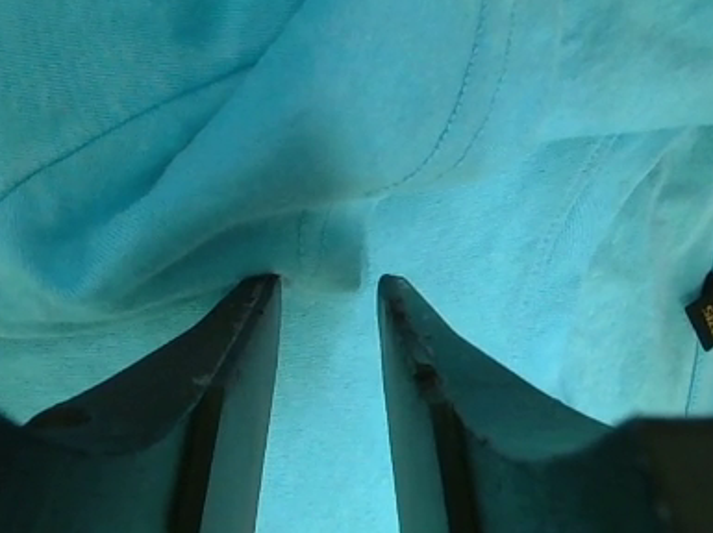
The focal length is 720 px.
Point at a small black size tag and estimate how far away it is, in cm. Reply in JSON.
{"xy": [710, 308], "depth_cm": 21.6}
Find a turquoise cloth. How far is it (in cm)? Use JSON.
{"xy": [113, 37], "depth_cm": 11.8}
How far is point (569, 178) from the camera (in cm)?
18.1
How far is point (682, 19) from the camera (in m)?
0.161
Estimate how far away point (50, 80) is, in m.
0.115
